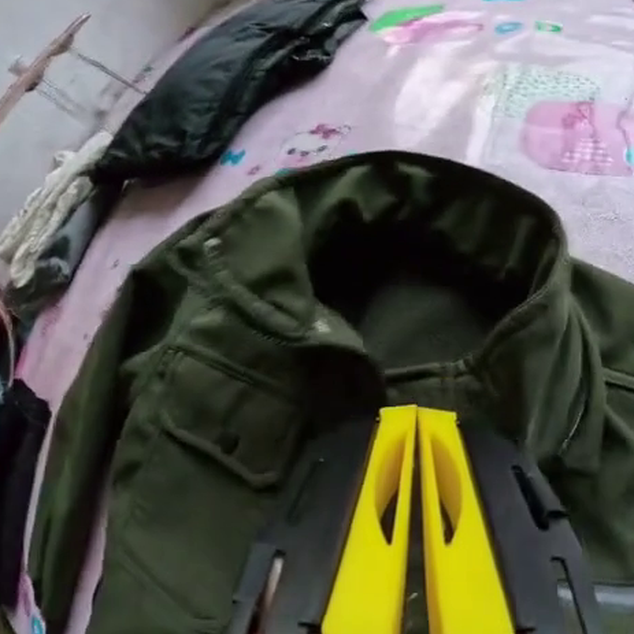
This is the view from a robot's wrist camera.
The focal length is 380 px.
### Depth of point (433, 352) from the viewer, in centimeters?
22.0 centimeters.

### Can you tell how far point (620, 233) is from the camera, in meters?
0.220 meters.

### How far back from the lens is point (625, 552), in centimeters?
11.8 centimeters.

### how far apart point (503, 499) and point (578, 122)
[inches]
14.7 inches.

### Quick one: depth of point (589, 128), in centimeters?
27.9 centimeters.

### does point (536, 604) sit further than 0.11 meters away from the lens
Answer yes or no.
No.

